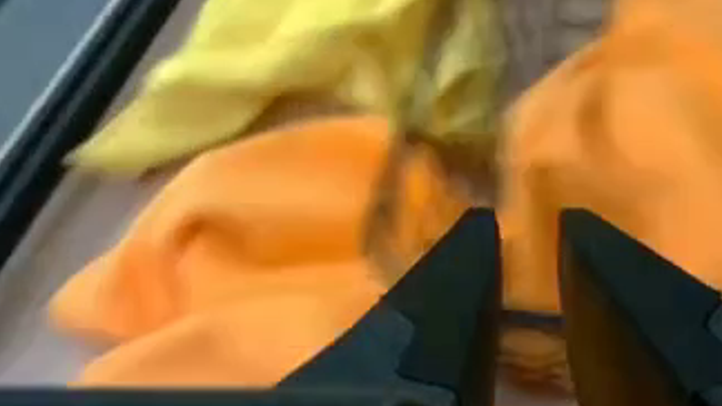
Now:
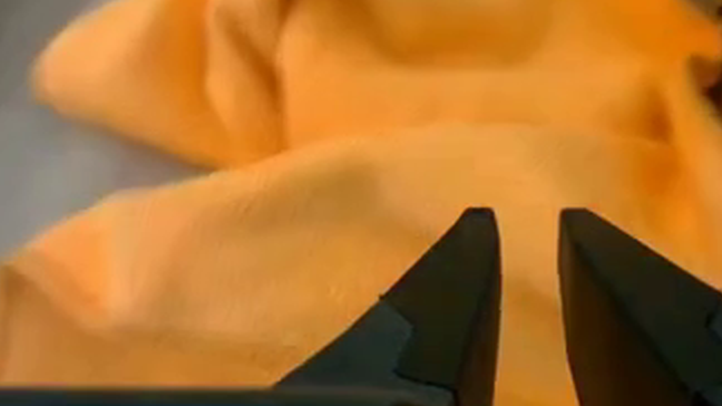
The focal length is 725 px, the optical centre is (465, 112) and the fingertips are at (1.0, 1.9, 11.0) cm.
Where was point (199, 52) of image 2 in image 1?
[139, 281]
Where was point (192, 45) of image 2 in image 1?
[135, 278]
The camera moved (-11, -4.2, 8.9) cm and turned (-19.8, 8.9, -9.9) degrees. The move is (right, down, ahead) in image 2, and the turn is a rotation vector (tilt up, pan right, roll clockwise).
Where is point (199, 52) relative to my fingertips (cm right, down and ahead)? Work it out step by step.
Same point in image 1: (139, 281)
Lens distortion: small
Corrected for the turn = (139, 281) rotated by (19.8, -8.9, 9.9) degrees = (-10, -42)
Shift in x = -10 - 199 = -209 px
Pixels from centre = -10 - 465 = -475 px
Depth = (focal length × move right - pixels from centre × move ahead) / shift = (725 × (-11) - (-475) × 8.9) / (-209) = (-7975 - (-4227.5)) / (-209) = -3747.5 / (-209) = 17.9 cm
Right of the camera = (x - centre x) × depth / focal length = (199 - 465) × 17.9 / 725 = -6.6 cm
Down from the camera = (y - centre y) × depth / focal length = (52 - 112) × 17.9 / 725 = -1.5 cm
From the fingertips = (right, down, depth) - fingertips = (-6.6, -1.5, 17.9) - (1.0, 1.9, 11.0) = (-7.6, -3.4, 6.9) cm
Between the fingers? no
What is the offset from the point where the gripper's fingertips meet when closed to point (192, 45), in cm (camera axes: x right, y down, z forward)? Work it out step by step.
Same point in image 1: (135, 278)
Lens distortion: small
Corrected for the turn = (135, 278) rotated by (19.8, -8.9, 9.9) degrees = (-14, -46)
Shift in x = -14 - 192 = -206 px
Pixels from centre = -14 - 465 = -479 px
Depth = (focal length × move right - pixels from centre × move ahead) / shift = (725 × (-11) - (-479) × 8.9) / (-206) = (-7975 - (-4263.1)) / (-206) = -3711.9 / (-206) = 18.0 cm
Right of the camera = (x - centre x) × depth / focal length = (192 - 465) × 18.0 / 725 = -6.8 cm
Down from the camera = (y - centre y) × depth / focal length = (45 - 112) × 18.0 / 725 = -1.7 cm
From the fingertips = (right, down, depth) - fingertips = (-6.8, -1.7, 18.0) - (1.0, 1.9, 11.0) = (-7.8, -3.6, 7.0) cm
Between the fingers? no
